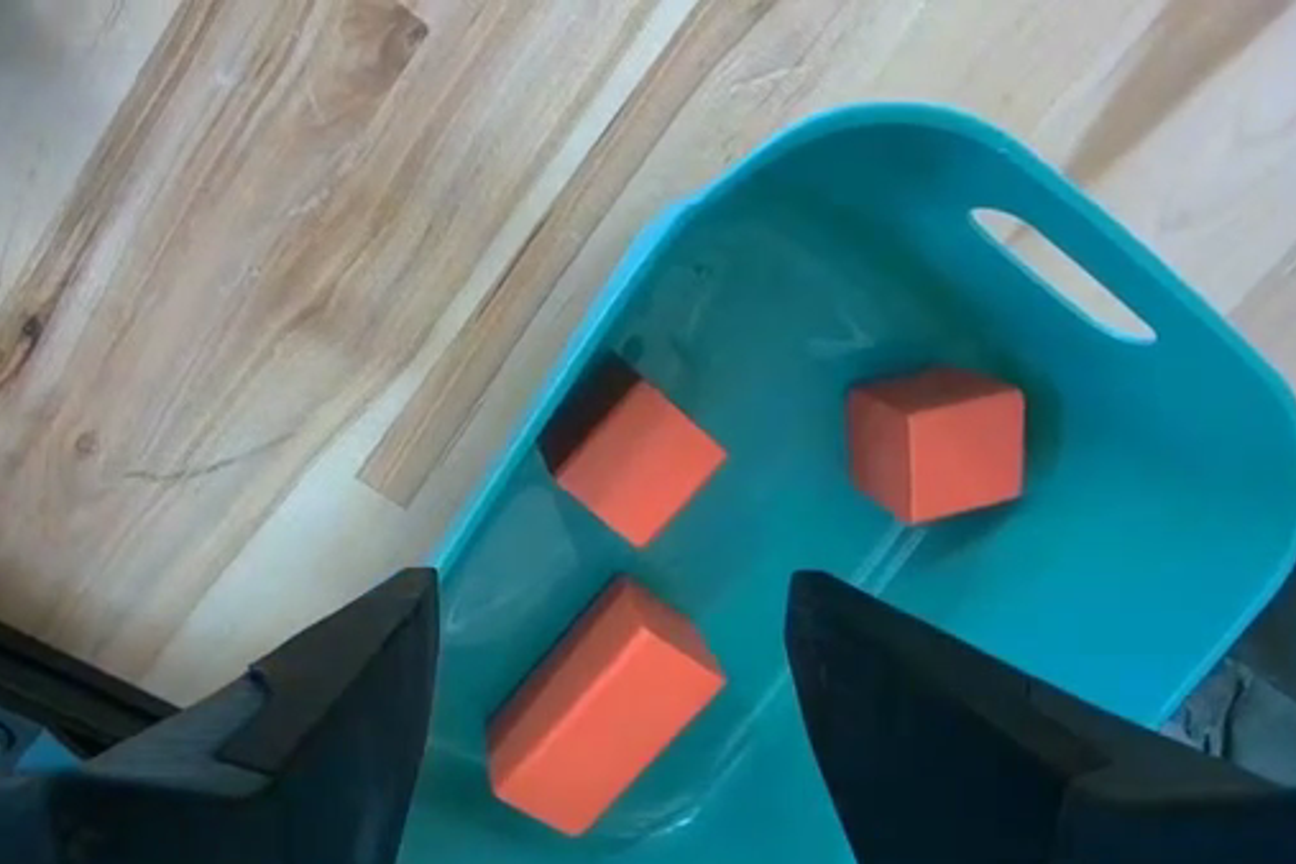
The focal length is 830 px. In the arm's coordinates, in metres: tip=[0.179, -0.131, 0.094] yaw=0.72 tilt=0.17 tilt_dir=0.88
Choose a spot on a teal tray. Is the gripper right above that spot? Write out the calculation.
Teal tray: at (821, 279)
Going straight down, the gripper lands at: (521, 405)
Error right in the image ~ 0.078 m
Error up in the image ~ 0.031 m
Image right, in the arm's axes = (cos(yaw), sin(yaw)) = (cos(0.72), sin(0.72)) = (0.752, 0.659)
Image up, in the arm's axes = (-sin(yaw), cos(yaw)) = (-0.659, 0.752)
Move = error right * image right + error up * image up = 0.078 * (0.752, 0.659) + 0.031 * (-0.659, 0.752) = (0.038, 0.075) m
New position = tip + move = (0.179, -0.131) + (0.038, 0.075) = (0.217, -0.056) m
Distance to move = sqrt(0.038**2 + 0.075**2) = 0.084 m
Lined up (within 0.02 m)? 0.084 >= 0.02, so no
